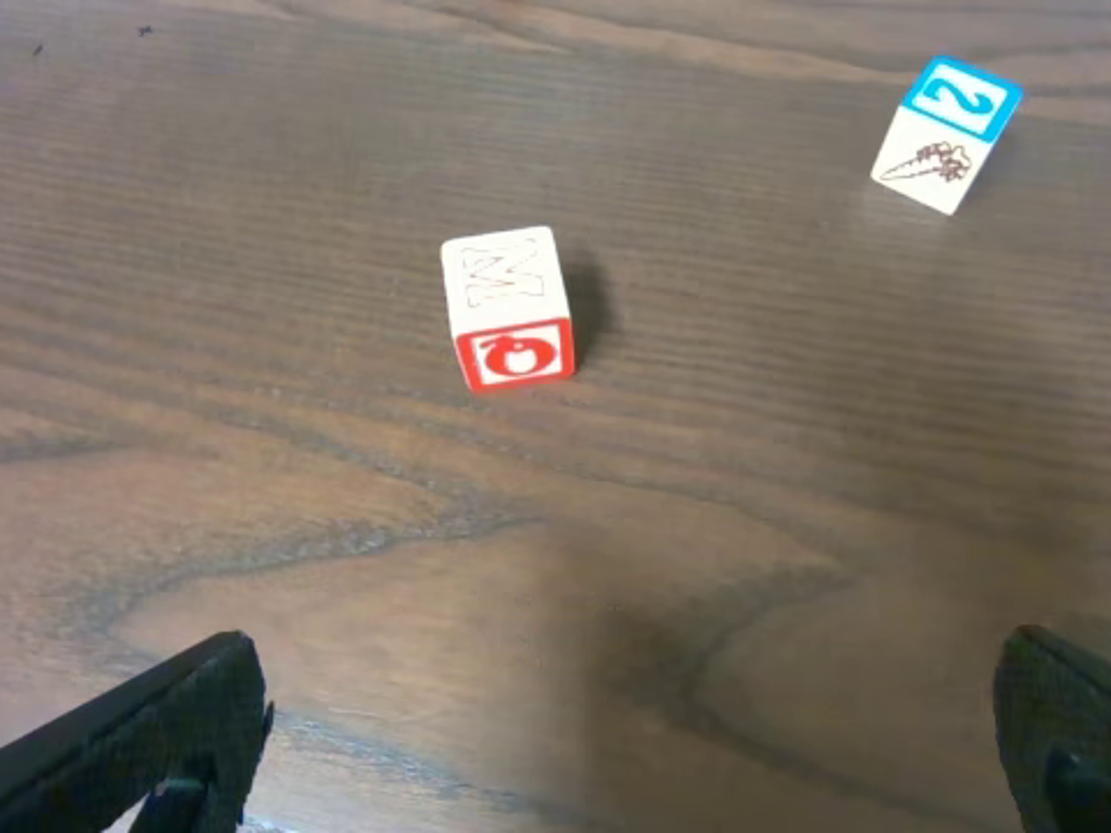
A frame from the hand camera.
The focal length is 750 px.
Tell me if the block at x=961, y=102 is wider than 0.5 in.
Yes.
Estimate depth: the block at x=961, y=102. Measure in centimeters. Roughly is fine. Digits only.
22
